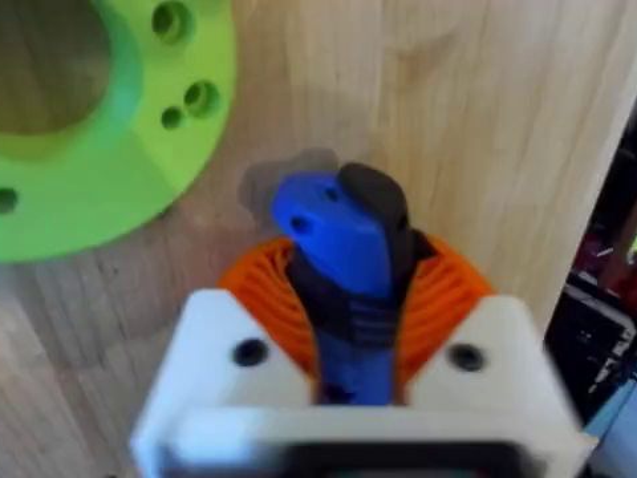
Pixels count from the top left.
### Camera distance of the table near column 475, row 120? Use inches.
9.6 inches.

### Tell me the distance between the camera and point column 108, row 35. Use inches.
4.5 inches.

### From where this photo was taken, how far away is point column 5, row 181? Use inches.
4.0 inches.

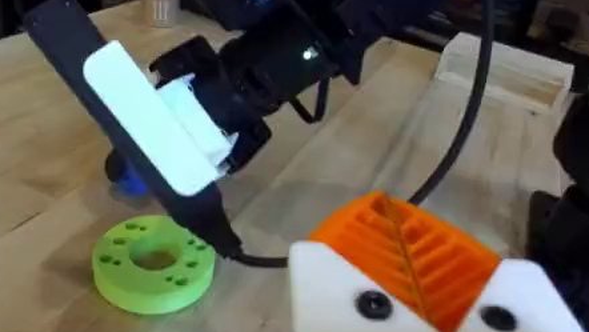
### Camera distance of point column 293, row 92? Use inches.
13.8 inches.

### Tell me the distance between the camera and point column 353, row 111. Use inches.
26.0 inches.

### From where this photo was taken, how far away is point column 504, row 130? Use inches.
27.5 inches.

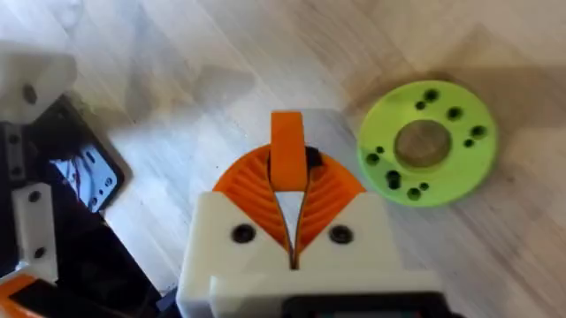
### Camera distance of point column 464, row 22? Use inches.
8.7 inches.

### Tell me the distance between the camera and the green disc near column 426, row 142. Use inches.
9.5 inches.

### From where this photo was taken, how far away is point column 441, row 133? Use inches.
9.3 inches.

